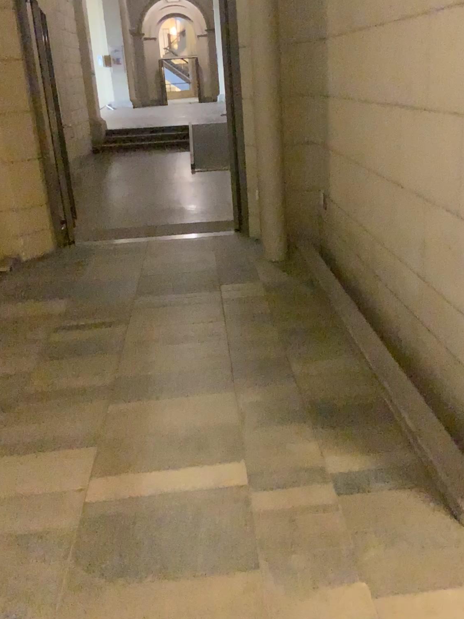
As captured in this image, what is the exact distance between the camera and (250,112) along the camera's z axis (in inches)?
190

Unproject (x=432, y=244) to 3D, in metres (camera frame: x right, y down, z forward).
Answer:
(0.91, -0.30, 2.94)

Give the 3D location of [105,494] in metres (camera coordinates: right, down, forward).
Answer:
(-0.46, 0.67, 2.45)

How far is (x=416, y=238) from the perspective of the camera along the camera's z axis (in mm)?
3154

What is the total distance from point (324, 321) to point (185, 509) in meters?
1.85

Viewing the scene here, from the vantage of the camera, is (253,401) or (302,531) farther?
(253,401)

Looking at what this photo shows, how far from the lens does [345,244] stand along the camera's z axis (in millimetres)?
4592

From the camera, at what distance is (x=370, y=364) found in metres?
3.29

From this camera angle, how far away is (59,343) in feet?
12.6

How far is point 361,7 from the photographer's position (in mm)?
3600

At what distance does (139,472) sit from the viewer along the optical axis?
2569mm

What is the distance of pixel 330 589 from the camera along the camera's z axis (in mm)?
1942

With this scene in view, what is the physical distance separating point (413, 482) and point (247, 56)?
3416 millimetres

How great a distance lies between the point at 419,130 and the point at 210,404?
1594 mm

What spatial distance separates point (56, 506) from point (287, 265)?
9.61 feet

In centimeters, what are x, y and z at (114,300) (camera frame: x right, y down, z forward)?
(-79, -7, 447)

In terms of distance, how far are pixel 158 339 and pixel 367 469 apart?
1665 millimetres

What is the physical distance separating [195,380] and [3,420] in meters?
0.90

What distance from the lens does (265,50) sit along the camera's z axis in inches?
184
